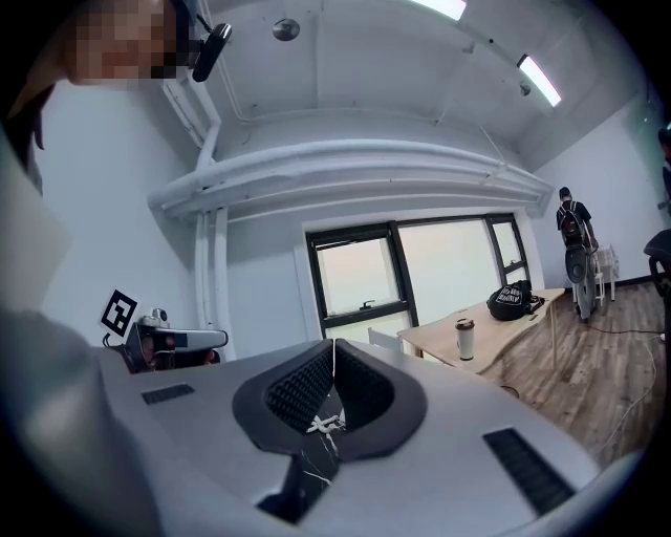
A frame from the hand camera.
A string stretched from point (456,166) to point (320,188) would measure 4.3 feet.
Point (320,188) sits 4.2 feet from the camera.
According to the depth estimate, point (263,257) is 4.1 feet from the camera.
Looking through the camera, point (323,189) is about 4.3 feet away.
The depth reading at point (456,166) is 3.7 feet.
